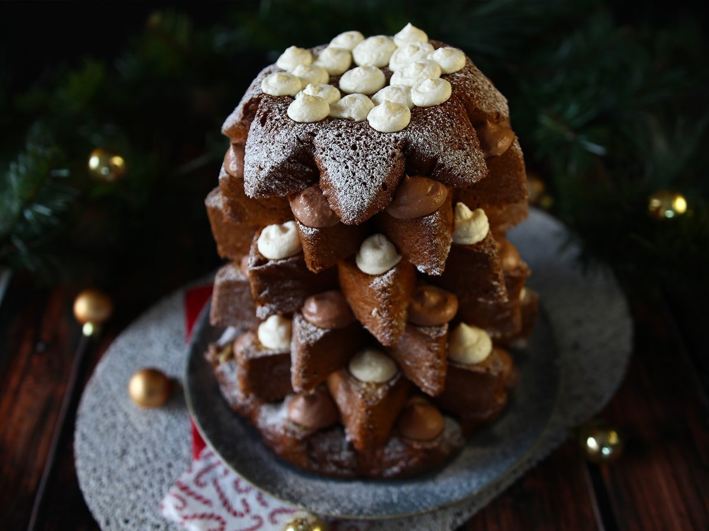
[INFO] depth at the spot at pixel (350,364): 66.2 centimetres
[INFO] more distant of the spot at pixel (107,215) / the round stone plate seen at (378,491): the spot at pixel (107,215)
[INFO] the pandoro cake seen at (368,254) to the round stone plate seen at (378,491) dist: 17.5 centimetres
[INFO] the pandoro cake seen at (368,254) camera range: 58.9 centimetres
[INFO] farther target (the gold bauble seen at (600,442), the cake top layer): the gold bauble
